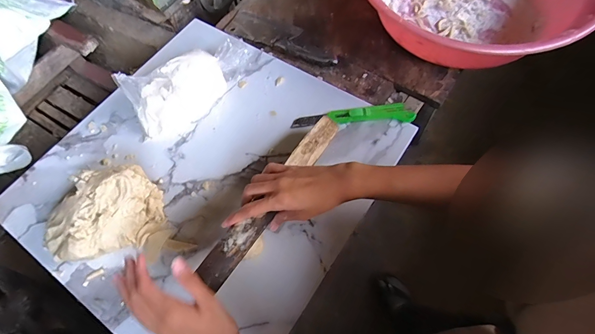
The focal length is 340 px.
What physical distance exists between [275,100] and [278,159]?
11.6 cm

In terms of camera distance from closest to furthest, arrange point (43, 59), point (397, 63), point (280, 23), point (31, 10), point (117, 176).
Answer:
1. point (117, 176)
2. point (397, 63)
3. point (280, 23)
4. point (31, 10)
5. point (43, 59)

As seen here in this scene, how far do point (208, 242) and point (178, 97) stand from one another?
23.6 cm

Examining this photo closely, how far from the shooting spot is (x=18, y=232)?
510 millimetres

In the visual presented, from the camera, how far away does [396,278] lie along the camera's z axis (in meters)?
1.221

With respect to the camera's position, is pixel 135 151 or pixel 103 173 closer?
pixel 103 173

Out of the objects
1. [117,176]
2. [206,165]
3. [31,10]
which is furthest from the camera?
[31,10]

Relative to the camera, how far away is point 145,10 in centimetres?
95.3

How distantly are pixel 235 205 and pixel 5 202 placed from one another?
369mm

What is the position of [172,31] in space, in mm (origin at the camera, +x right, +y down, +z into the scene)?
(-370, -404, 1000)

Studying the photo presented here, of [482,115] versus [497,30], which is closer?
[497,30]

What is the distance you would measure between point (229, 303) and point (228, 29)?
0.514m

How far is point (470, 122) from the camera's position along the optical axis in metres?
1.433

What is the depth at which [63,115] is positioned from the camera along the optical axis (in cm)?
108.4

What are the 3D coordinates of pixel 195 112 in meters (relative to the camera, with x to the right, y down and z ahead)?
(-0.174, -0.094, 0.578)

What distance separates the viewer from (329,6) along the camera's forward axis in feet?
2.323

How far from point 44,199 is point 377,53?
621 millimetres

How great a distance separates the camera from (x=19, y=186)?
1.791ft

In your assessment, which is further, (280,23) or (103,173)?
(280,23)

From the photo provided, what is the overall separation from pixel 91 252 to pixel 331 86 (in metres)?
0.446

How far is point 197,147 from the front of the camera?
0.558 m

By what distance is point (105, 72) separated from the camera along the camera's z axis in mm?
1102

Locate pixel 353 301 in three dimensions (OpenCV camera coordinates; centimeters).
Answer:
(20.5, 49.6, 124.3)
